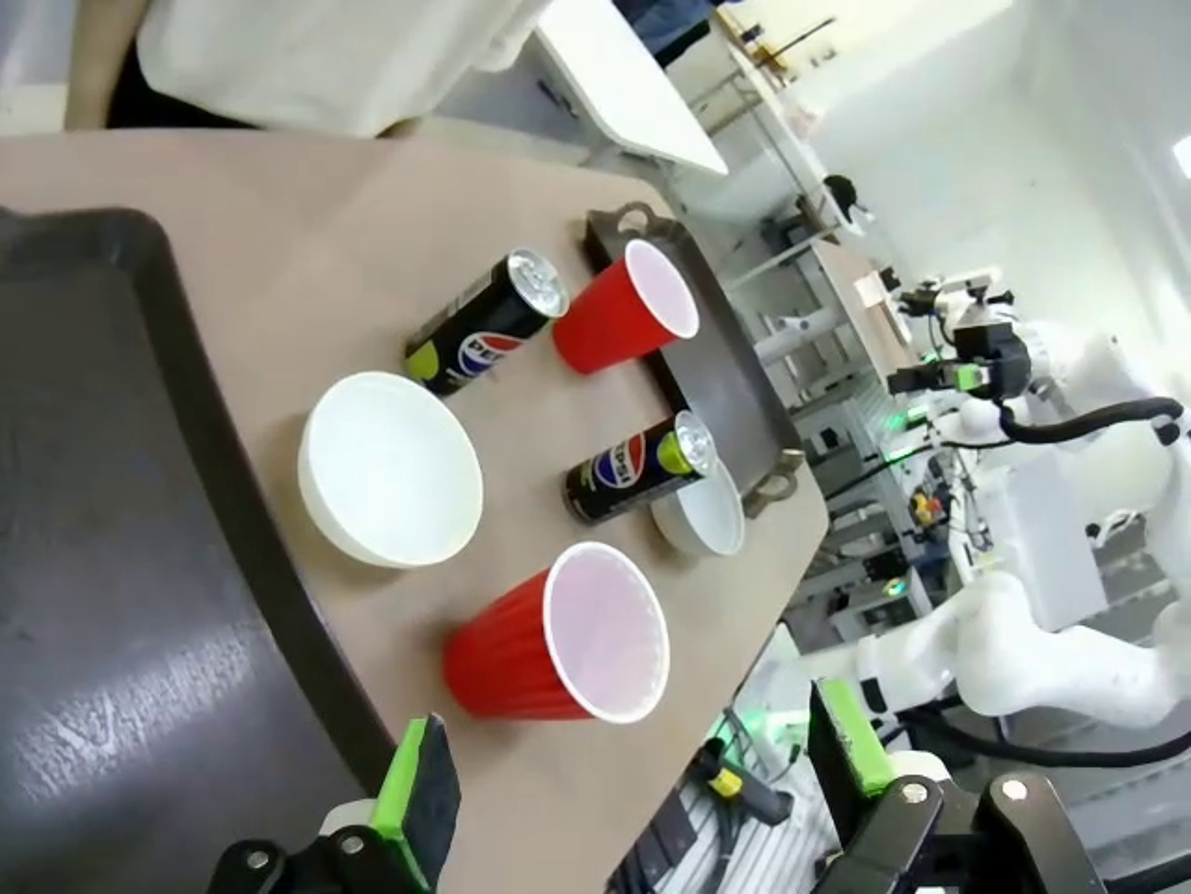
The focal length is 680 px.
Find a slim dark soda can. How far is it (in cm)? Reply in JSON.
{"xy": [518, 297], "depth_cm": 38.8}
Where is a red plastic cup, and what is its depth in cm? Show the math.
Position in the image: (592, 669)
Endpoints: (463, 626), (666, 636)
Span in the image = sqrt((666 - 463)^2 + (636 - 626)^2) = 203 px
True span: about 11.6 cm
Depth = focal length * true span / span in the image = 680 * 11.6 / 203 = 38.9 cm
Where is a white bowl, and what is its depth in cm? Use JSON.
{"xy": [391, 483], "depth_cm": 34.7}
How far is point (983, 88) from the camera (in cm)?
328.0
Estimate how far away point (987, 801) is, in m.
0.08
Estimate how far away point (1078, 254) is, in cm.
331.1
